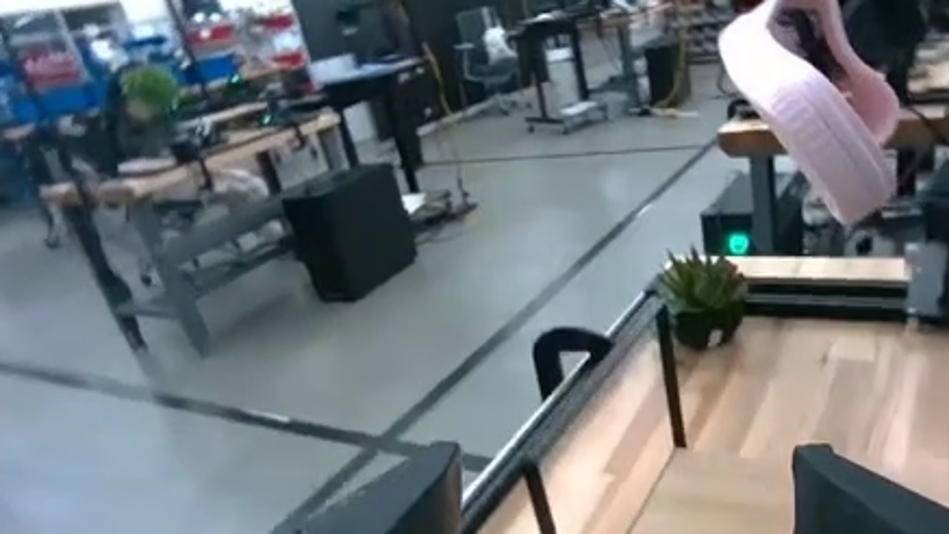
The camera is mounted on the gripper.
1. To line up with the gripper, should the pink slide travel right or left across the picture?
left
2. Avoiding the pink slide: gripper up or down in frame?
down
